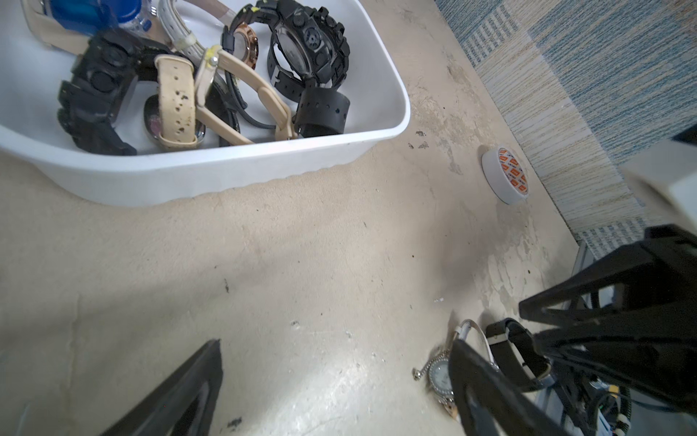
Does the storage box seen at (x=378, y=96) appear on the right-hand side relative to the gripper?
yes
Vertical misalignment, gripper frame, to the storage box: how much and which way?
7.6 centimeters up
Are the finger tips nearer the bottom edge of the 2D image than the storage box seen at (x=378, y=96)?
yes
